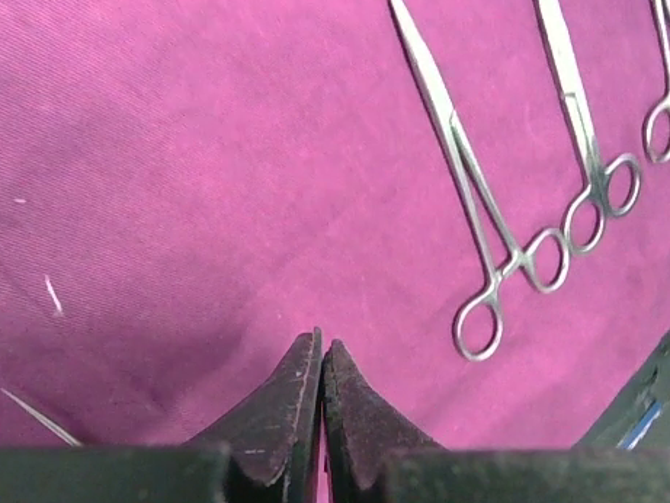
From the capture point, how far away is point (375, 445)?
7.8 cm

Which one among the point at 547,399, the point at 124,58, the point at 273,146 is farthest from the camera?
the point at 547,399

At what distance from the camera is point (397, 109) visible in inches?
7.28

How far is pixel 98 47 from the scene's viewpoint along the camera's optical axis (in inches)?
5.31

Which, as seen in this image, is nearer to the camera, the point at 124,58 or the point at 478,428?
the point at 124,58

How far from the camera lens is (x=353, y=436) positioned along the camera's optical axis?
8.2 cm

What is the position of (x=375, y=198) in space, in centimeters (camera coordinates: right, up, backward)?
(1.3, 1.7, -18.8)

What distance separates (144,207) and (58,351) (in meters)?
0.04

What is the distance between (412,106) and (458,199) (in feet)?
0.13

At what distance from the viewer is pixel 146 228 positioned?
0.15m

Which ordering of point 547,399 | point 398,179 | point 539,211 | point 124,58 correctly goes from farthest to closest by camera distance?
point 547,399 → point 539,211 → point 398,179 → point 124,58

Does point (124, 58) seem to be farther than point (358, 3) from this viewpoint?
No

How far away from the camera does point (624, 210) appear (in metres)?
0.26

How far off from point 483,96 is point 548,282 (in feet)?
0.29

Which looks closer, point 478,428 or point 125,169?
point 125,169

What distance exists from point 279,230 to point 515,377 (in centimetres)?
13.7

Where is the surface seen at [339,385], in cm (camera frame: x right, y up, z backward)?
(0.1, -2.5, -10.5)

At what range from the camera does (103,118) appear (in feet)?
0.46

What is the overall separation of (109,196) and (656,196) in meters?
0.25

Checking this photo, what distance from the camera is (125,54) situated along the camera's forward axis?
138 mm

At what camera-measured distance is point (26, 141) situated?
0.431 feet

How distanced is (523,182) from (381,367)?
91 mm

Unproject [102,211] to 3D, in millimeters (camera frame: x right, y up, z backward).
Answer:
(-59, 10, -144)
